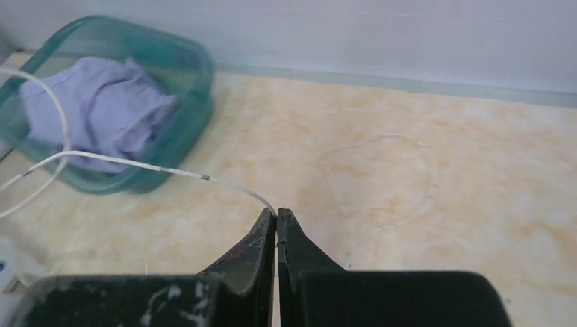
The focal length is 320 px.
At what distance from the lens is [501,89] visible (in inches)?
16.08

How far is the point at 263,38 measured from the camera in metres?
0.490

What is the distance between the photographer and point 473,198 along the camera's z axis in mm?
350

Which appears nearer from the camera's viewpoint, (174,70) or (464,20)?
(464,20)

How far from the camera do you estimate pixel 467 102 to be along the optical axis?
1.328 feet

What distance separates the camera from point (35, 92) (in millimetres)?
489

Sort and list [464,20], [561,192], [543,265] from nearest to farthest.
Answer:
[543,265], [561,192], [464,20]

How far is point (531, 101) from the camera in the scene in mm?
389

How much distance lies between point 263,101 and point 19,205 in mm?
424

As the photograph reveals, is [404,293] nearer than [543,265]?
Yes

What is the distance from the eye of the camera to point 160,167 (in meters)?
0.397

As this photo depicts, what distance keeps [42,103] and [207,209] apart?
1.000 ft

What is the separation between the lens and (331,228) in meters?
0.373

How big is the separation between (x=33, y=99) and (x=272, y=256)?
22.17 inches

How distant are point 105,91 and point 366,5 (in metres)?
0.366

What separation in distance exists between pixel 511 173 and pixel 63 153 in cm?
57.4

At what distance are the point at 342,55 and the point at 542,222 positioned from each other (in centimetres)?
31.6

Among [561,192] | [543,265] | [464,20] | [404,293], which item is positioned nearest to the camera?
[404,293]

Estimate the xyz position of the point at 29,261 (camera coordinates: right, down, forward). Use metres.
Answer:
(-0.367, 0.139, 0.448)

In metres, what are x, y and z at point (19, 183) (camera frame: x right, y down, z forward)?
(-0.453, 0.033, 0.534)

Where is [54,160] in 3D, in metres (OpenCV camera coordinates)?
(-0.313, -0.003, 0.427)

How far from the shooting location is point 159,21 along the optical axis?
533 millimetres

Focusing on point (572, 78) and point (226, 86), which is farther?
point (226, 86)
